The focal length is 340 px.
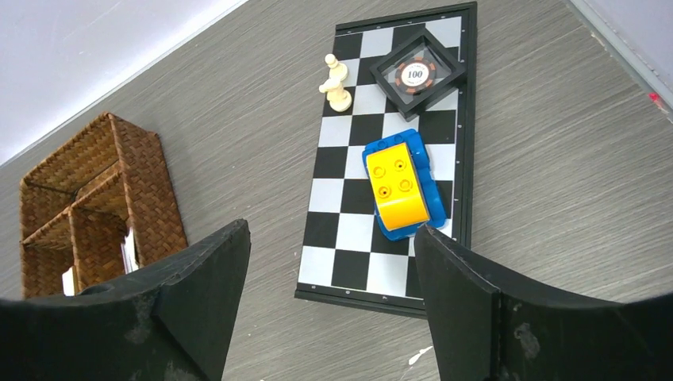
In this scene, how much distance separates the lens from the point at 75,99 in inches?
24.11

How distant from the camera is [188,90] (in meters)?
0.533

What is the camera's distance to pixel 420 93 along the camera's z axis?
0.339 metres

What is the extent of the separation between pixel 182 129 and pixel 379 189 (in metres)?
0.385

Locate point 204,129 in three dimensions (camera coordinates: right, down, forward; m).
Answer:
(-0.195, -0.090, 0.497)

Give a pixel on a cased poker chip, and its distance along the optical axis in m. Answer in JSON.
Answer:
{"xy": [417, 73], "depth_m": 0.345}

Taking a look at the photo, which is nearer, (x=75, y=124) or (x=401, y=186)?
(x=401, y=186)

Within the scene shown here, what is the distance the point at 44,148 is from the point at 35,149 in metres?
0.026

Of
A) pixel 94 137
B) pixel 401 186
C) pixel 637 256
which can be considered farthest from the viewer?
pixel 94 137

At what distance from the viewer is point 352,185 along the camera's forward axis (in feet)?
1.143

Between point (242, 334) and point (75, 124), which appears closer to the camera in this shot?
point (242, 334)

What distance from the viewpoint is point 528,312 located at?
0.062 m

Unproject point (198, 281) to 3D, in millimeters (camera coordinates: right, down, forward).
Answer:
(-39, 25, 96)

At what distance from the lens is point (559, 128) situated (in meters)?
0.326

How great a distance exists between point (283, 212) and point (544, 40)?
1.112ft

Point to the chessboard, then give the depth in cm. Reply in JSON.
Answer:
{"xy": [350, 239], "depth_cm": 33.3}

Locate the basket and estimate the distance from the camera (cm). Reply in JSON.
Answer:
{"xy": [103, 199], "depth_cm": 45.0}

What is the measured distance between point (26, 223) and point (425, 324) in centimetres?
54.2

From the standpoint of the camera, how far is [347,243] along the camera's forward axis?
13.10 inches

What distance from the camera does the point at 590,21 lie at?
0.344 meters
